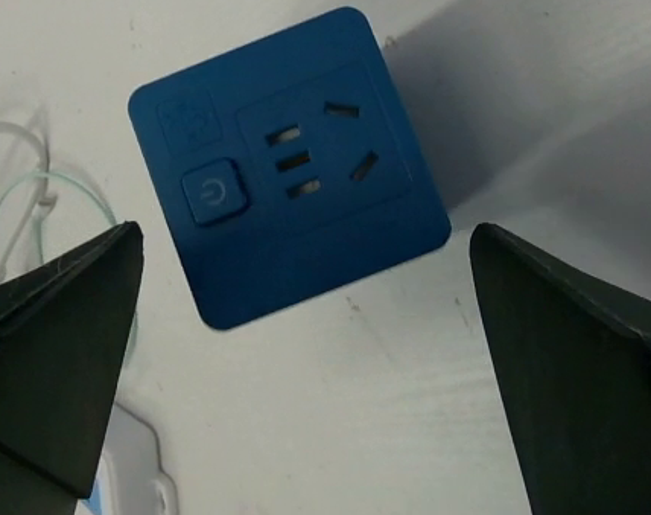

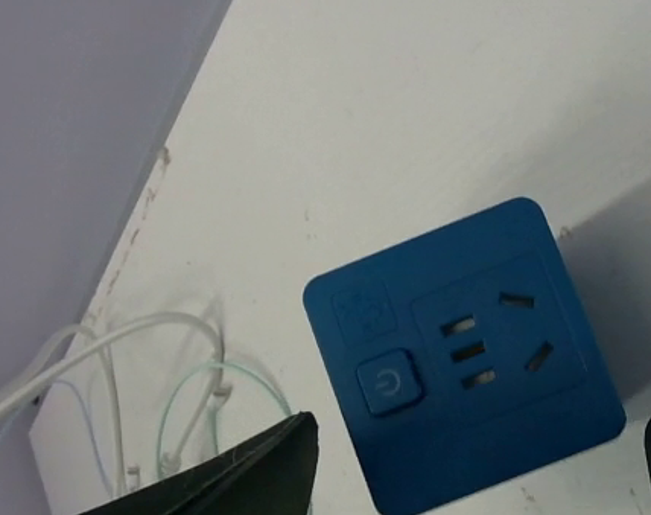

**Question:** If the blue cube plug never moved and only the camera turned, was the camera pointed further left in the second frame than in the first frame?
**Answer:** yes

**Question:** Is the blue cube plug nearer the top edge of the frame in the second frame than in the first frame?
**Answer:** no

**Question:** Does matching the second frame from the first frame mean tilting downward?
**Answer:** no

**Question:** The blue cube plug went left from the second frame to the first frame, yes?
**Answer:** yes

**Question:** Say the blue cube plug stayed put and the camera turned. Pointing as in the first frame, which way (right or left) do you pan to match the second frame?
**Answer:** left

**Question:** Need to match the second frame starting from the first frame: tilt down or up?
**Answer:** up

